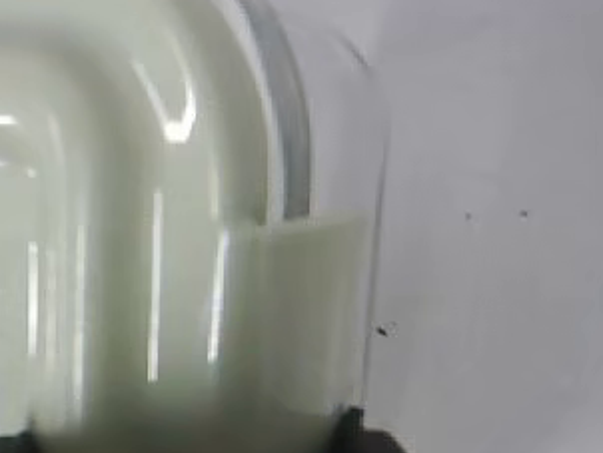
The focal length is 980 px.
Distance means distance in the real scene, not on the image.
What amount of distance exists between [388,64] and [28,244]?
0.112 m

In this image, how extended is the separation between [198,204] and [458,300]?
107 mm

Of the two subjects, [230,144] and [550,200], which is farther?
[550,200]

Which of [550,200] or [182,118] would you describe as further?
[550,200]

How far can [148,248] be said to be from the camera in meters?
0.096

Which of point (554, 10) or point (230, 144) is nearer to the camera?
point (230, 144)

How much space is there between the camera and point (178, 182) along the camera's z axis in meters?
0.094

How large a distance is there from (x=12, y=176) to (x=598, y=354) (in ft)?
0.366

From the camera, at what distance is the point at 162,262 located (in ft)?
0.314

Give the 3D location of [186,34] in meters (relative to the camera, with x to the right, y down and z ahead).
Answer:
(-0.011, -0.018, 0.093)

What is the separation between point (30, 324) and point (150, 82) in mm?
31

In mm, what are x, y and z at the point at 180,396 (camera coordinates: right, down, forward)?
(-12, 17, 97)

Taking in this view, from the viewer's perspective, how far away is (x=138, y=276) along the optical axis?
97 millimetres

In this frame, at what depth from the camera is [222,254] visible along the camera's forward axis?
9.3cm

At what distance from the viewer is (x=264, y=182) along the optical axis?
0.094 meters

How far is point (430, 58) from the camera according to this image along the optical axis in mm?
194

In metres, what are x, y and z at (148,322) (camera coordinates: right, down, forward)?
(-0.015, 0.010, 0.097)

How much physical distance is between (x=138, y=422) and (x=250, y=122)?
32 millimetres

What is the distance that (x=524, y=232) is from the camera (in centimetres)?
18.3

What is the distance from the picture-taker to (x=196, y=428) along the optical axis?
97 mm

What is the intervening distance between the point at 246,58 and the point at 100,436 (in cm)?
4.1
